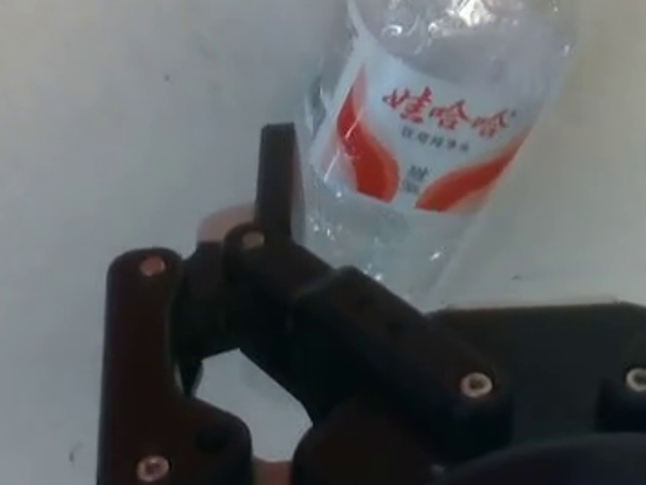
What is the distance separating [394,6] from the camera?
0.295 metres

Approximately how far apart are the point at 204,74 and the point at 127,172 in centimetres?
5.2

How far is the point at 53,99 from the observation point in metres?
0.374

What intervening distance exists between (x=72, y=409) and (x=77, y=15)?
20.3 centimetres

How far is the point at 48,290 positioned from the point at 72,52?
0.114m

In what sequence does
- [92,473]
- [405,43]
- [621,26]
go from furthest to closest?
[92,473] > [621,26] > [405,43]

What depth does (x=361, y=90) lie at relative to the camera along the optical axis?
0.307 m

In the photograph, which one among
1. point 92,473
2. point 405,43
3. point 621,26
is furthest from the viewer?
point 92,473

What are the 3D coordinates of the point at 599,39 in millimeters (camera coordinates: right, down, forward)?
(89, -65, 361)

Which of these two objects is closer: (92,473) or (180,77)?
(180,77)

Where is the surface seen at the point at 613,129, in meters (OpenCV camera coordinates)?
(0.101, -0.039, 0.387)

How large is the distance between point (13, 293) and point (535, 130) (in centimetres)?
21.0

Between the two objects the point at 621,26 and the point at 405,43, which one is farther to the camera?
the point at 621,26

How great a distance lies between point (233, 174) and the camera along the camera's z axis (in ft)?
1.307

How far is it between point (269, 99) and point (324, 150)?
0.059m

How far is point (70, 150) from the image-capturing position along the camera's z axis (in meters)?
0.389

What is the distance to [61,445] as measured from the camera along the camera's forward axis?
51.1cm

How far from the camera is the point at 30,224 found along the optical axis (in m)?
0.413

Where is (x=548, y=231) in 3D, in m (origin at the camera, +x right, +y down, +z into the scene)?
(0.086, -0.004, 0.421)

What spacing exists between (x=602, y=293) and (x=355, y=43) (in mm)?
190

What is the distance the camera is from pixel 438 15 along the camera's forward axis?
0.291 metres

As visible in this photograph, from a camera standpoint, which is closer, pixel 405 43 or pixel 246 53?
pixel 405 43

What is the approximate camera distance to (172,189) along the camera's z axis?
403 millimetres
